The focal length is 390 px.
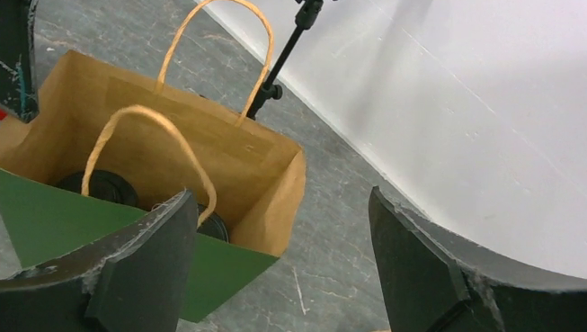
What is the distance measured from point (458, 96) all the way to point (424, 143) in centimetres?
11.1

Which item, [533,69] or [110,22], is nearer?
[533,69]

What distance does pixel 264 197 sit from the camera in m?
0.404

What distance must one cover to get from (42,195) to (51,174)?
11.7cm

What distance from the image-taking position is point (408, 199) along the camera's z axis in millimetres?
789

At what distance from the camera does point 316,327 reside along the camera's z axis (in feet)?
1.847

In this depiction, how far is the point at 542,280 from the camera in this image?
6.9 cm

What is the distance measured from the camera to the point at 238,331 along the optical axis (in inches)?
20.17

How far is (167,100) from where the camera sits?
33.6 centimetres

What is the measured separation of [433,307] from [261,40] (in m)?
0.775

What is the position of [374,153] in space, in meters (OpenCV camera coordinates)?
(0.163, -0.026, 0.791)

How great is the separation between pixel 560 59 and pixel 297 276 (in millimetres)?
487

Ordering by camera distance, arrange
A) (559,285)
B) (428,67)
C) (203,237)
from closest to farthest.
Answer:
(559,285) < (203,237) < (428,67)

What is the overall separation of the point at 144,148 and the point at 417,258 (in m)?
0.347

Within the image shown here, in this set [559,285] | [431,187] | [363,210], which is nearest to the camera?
[559,285]

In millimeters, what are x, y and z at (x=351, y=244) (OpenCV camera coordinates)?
(97, 132, 664)

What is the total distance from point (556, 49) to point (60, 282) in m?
0.650

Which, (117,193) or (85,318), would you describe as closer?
(85,318)

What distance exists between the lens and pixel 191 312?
1.478 feet

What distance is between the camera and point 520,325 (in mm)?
56

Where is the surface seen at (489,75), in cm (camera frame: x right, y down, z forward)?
(30.4, -14.1, 60.2)

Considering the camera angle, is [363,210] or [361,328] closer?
[361,328]

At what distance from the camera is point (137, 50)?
67.7cm
